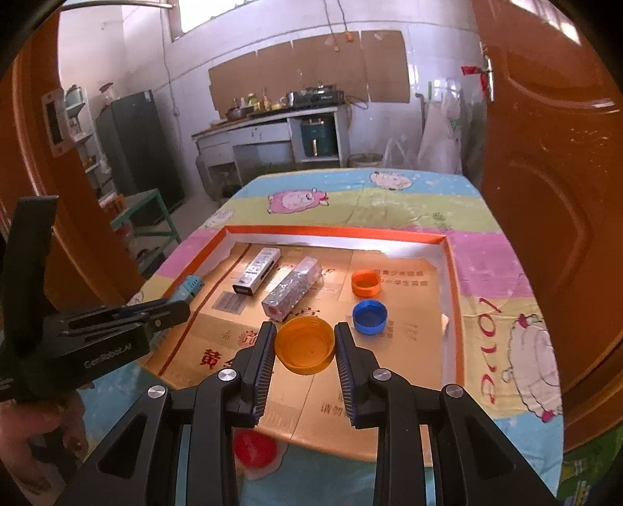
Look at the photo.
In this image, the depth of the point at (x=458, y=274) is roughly 236 mm.
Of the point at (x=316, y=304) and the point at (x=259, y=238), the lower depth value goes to the point at (x=316, y=304).
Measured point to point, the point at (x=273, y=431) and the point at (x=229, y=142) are 1915 mm apart.
